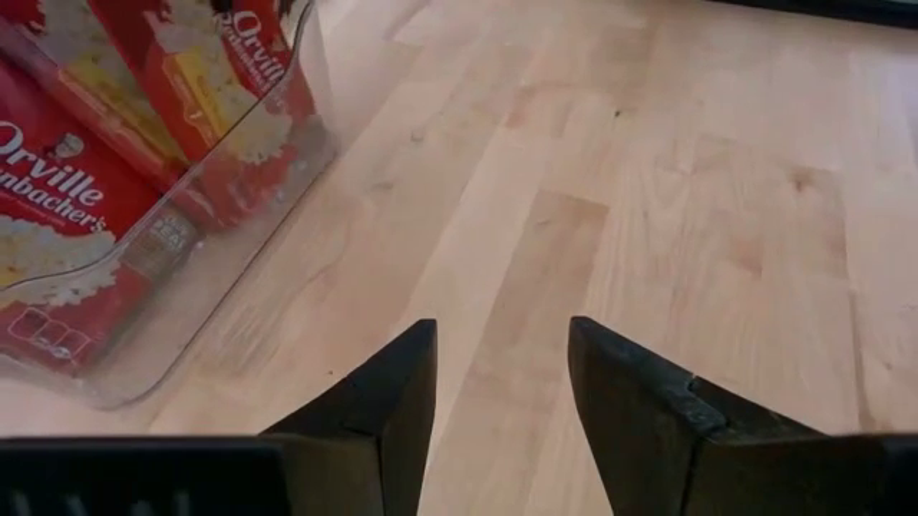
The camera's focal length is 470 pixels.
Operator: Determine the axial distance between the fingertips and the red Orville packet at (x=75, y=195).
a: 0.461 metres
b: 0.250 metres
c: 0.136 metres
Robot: c
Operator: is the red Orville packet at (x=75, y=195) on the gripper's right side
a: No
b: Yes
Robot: a
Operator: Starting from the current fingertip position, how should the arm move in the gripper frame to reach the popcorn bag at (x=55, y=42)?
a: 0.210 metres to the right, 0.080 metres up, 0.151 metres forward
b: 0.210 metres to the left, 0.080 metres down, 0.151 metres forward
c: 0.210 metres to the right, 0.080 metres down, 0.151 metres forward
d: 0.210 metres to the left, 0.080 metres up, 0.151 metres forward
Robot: d
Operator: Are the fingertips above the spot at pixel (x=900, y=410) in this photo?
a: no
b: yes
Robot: b
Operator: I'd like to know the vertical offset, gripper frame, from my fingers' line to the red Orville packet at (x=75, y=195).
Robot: 0.007 metres up
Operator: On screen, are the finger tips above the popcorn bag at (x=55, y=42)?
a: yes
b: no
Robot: b
